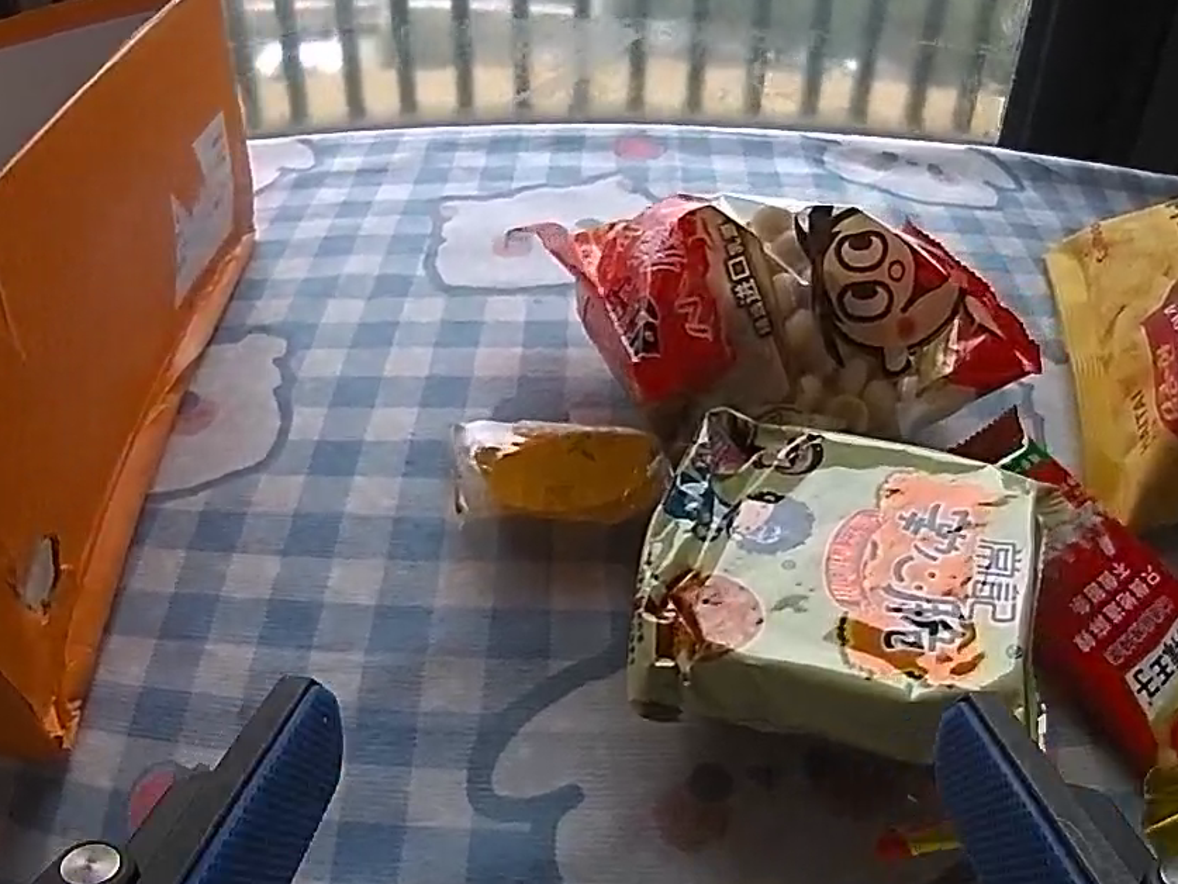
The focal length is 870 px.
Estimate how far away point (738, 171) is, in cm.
37.1
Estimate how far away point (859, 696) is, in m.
0.158
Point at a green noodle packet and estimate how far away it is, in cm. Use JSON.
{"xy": [840, 586], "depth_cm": 17.8}
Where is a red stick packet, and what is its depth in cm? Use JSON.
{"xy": [1147, 601], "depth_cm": 20.2}
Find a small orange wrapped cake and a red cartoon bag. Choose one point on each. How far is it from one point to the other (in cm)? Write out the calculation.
Small orange wrapped cake: at (556, 470), depth ~ 22.1 cm
Red cartoon bag: at (797, 307), depth ~ 24.2 cm
Difference across the image ~ 8.1 cm
Depth difference = 24.2 - 22.1 = 2.1 cm
Distance = sqrt(difference across the image**2 + depth difference**2) = sqrt(8.1**2 + 2.1**2) = 8.4 cm
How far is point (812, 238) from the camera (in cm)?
24.6
